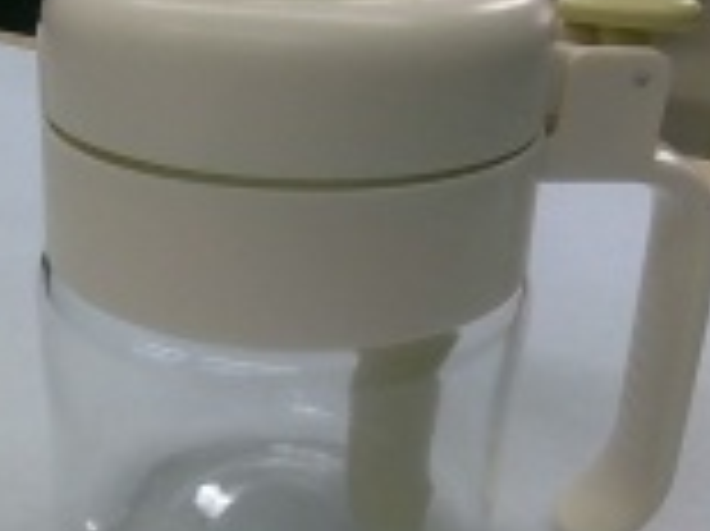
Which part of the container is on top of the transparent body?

The cream-coloured lid section is on top of the transparent body.

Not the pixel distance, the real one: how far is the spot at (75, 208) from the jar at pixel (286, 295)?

35 mm

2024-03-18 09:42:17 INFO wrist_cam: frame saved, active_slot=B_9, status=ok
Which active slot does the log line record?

The active slot recorded is B_9.

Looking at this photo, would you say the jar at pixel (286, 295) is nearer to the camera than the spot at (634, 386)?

Yep

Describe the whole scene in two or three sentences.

A clear container with a thick cream-coloured top and a matching side handle fills most of the view. It stands against a pale bluish-white surface, and a yellowish part shows near the top of the handle. The image is soft and slightly blurry, with a dark area in the top left corner.

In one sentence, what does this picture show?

It shows a close-up of a transparent jar-like container with a cream lid and a cream handle on its right side.

